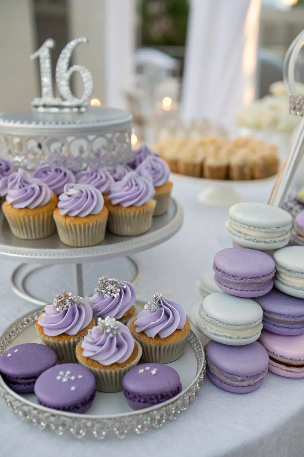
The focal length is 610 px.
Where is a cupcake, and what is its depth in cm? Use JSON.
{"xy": [108, 353], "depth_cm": 50.4}
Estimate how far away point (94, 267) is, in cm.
78.8
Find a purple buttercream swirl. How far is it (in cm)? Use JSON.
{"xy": [108, 345], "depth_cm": 50.6}
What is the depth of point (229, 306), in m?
0.56
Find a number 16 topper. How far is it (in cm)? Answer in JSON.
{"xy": [61, 79], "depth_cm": 77.9}
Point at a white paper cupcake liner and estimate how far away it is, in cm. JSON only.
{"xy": [112, 375], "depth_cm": 50.5}
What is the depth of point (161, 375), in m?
0.50
